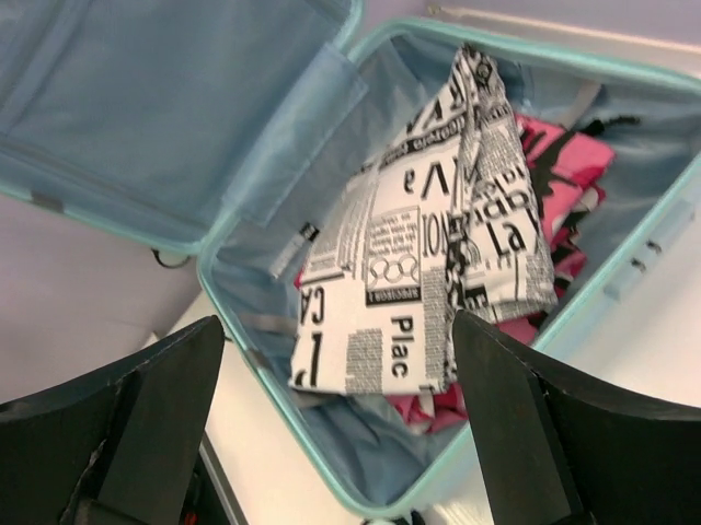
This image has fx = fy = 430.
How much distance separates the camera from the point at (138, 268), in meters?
0.700 meters
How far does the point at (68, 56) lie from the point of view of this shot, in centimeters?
42.3 centimeters
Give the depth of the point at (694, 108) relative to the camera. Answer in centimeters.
31.6 centimeters
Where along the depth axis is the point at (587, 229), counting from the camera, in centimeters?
41.0 centimeters
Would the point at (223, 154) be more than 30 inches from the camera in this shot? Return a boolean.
false
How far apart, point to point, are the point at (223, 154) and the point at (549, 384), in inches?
21.3 inches
